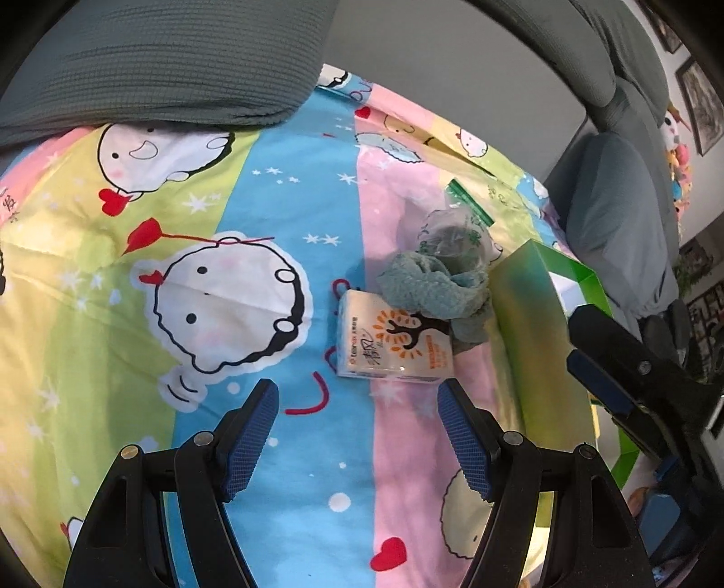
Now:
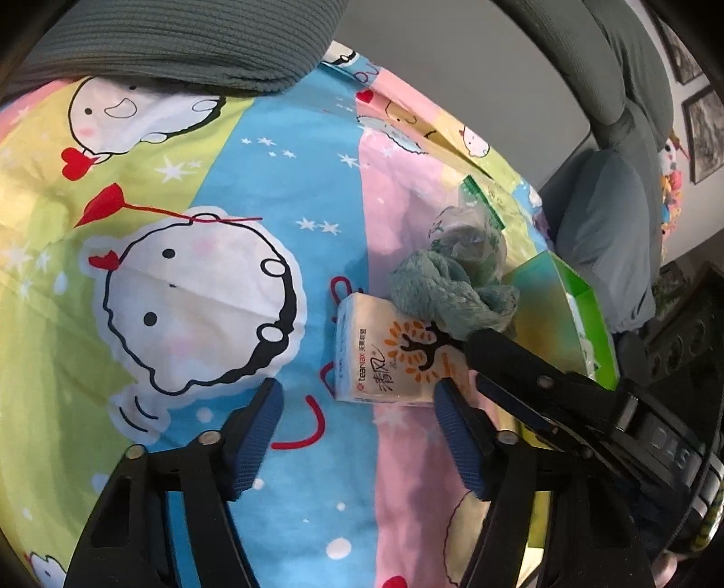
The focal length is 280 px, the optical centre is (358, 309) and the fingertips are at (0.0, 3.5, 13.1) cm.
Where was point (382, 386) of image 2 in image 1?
[371, 361]
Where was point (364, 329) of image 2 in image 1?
[356, 317]
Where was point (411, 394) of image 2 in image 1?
[397, 368]
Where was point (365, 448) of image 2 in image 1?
[363, 417]
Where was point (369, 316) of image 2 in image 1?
[360, 307]
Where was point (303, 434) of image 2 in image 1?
[311, 403]
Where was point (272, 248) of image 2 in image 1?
[284, 261]
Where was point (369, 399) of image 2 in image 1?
[362, 372]
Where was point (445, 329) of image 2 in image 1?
[429, 316]
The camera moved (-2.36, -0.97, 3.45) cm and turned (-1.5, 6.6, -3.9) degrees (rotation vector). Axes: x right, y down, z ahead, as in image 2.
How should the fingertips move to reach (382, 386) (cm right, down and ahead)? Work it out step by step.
Same point in image 1: (371, 361)
Lens distortion: small
With the camera's turn undone = (371, 361) rotated by (1.5, -6.6, 3.9) degrees = (335, 353)
Disparity in x = 335 - 382 = -47 px
Pixels from centre = 335 - 358 = -23 px
Depth = (focal length * move right - pixels from centre * move ahead) / disparity = (280 * (-2.36) - (-23) * 3.45) / (-47) = (-660.8 - (-79.35)) / (-47) = -581.45 / (-47) = 12.4 cm
Right of the camera = (x - centre x) * depth / focal length = (382 - 358) * 12.4 / 280 = 1.1 cm
Down from the camera = (y - centre y) * depth / focal length = (386 - 309) * 12.4 / 280 = 3.4 cm
From the fingertips = (right, down, depth) - fingertips = (1.1, 3.4, 12.4) - (0.0, 3.5, 13.1) = (1.1, -0.1, -0.7) cm
Between the fingers? yes
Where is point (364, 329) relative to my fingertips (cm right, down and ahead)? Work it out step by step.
Same point in image 1: (356, 317)
Lens distortion: small
With the camera's turn undone = (356, 317) rotated by (1.5, -6.6, 3.9) degrees = (323, 308)
Disparity in x = 323 - 364 = -41 px
Pixels from centre = 323 - 358 = -35 px
Depth = (focal length * move right - pixels from centre * move ahead) / disparity = (280 * (-2.36) - (-35) * 3.45) / (-41) = (-660.8 - (-120.75)) / (-41) = -540.05 / (-41) = 13.2 cm
Right of the camera = (x - centre x) * depth / focal length = (364 - 358) * 13.2 / 280 = 0.3 cm
Down from the camera = (y - centre y) * depth / focal length = (329 - 309) * 13.2 / 280 = 0.9 cm
From the fingertips = (right, down, depth) - fingertips = (0.3, 0.9, 13.2) - (0.0, 3.5, 13.1) = (0.3, -2.6, 0.1) cm
Between the fingers? no
